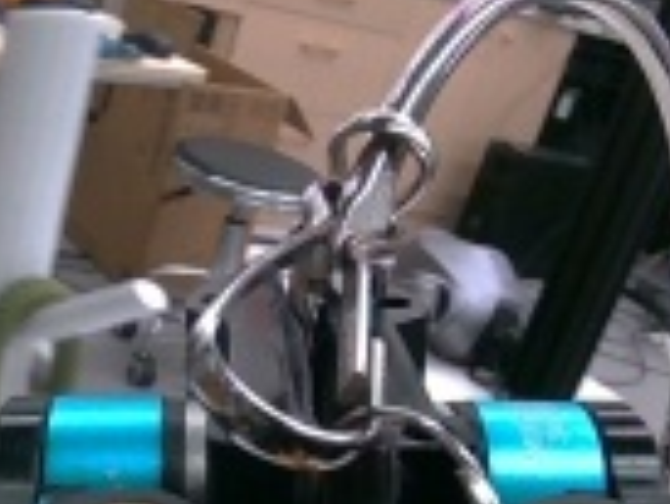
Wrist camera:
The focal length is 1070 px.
pixel <198, 271> observed depth: 2.3 m.
distance between pixel <139, 486> and pixel <569, 85>: 4.0 m.
pixel <535, 134> depth (from camera): 3.9 m.
distance from camera to pixel <344, 330>: 0.1 m.
pixel <173, 31> to pixel <559, 501> straight line: 2.3 m.
